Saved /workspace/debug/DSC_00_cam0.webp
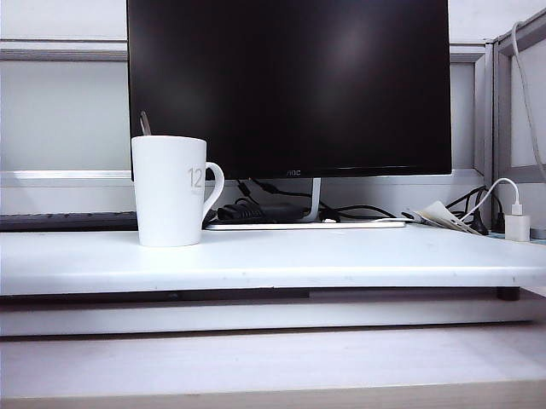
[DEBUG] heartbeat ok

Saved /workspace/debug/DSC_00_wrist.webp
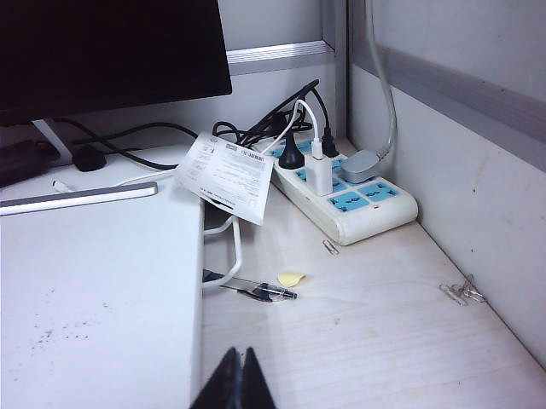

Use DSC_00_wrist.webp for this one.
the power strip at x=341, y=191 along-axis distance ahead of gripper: 33.7 centimetres
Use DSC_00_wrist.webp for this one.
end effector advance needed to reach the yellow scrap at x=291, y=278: 22.7 centimetres
